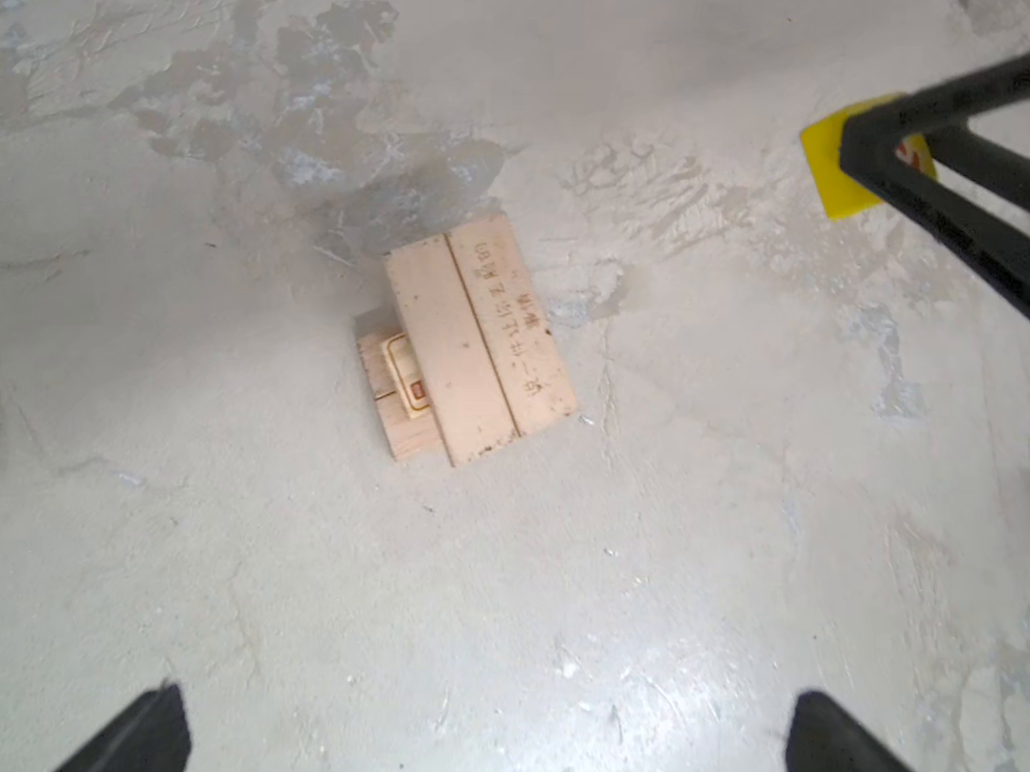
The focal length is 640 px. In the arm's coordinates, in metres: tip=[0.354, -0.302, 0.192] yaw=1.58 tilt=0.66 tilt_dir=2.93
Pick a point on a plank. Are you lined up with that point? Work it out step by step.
Plank: pixel (507, 307)
Going straight down, the gripper lands at: (408, 509)
Gap right in the image ≈ 0.031 m
Gap up in the image ≈ 0.072 m
Image right, in the arm's axes = (cos(yaw), sin(yaw)) = (cos(1.58), sin(1.58)) = (-0.009, 1.000)
Image up, in the arm's axes = (-sin(yaw), cos(yaw)) = (-1.000, -0.009)
Move = gap right · image right + gap up · image up = 0.031 · (-0.009, 1.000) + 0.072 · (-1.000, -0.009) = (-0.072, 0.030) m
New position = tip + move = (0.354, -0.302) + (-0.072, 0.030) = (0.282, -0.272) m
Length of the move = √((-0.072)² + 0.030²) = 0.078 m
Lined up (within 0.02 m)? 0.078 ≥ 0.02, so no
